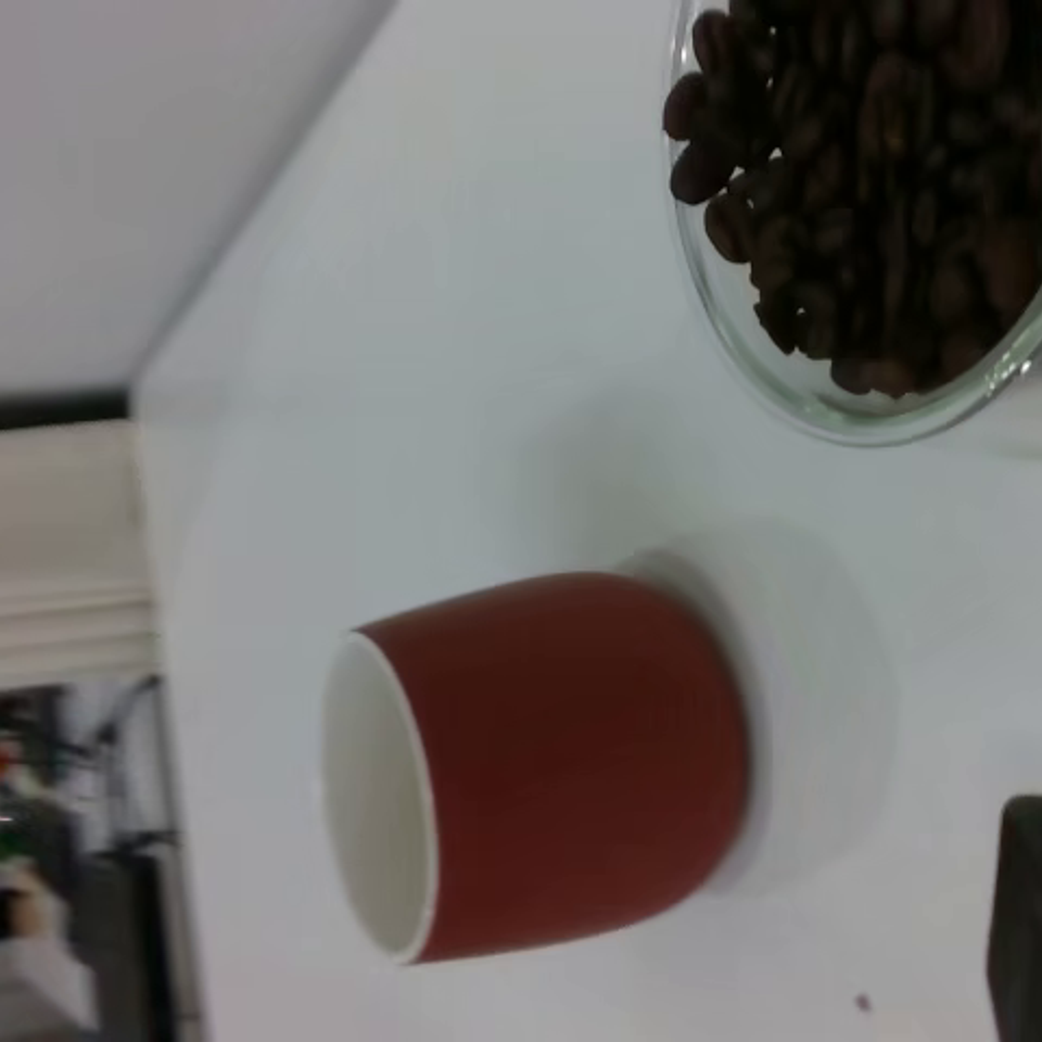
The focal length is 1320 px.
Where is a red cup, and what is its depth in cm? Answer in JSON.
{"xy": [539, 750], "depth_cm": 29.9}
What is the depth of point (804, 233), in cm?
18.5
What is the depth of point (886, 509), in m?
0.286
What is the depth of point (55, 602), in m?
0.855
